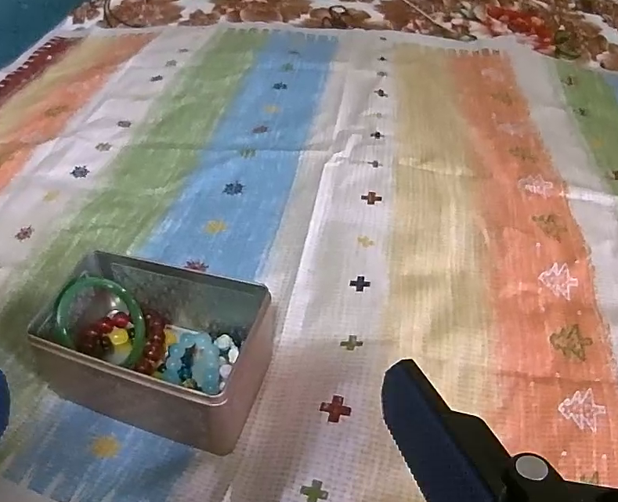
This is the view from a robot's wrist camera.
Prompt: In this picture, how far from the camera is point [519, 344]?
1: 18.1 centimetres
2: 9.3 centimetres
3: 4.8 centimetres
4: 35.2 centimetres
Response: 4

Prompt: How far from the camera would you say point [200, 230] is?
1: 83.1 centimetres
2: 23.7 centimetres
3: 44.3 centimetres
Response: 3

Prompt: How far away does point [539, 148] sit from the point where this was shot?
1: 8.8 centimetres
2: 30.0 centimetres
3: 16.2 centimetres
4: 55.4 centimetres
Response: 4

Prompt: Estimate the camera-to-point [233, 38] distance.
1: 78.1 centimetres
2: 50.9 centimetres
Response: 1

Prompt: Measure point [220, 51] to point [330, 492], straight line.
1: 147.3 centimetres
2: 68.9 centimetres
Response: 2

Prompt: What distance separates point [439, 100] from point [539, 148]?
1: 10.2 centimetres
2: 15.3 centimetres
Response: 2

